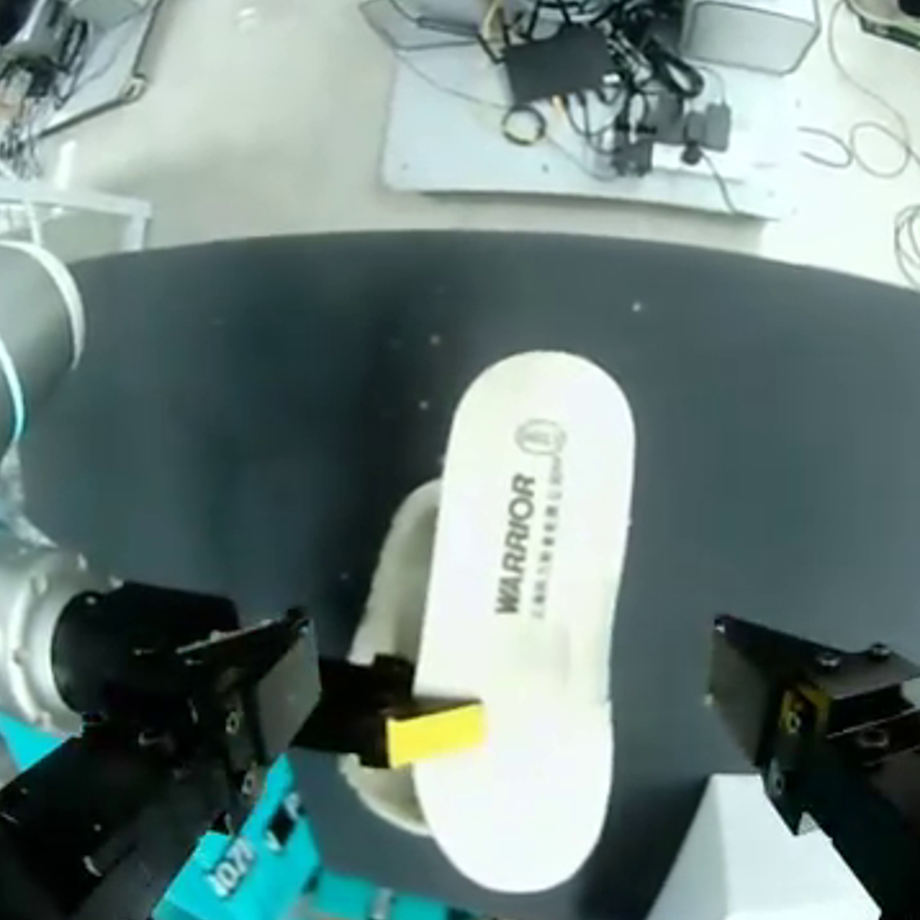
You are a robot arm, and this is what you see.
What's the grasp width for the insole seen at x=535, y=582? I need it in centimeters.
Looks like 6.9 cm.

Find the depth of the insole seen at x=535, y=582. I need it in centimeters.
Roughly 18.9 cm.

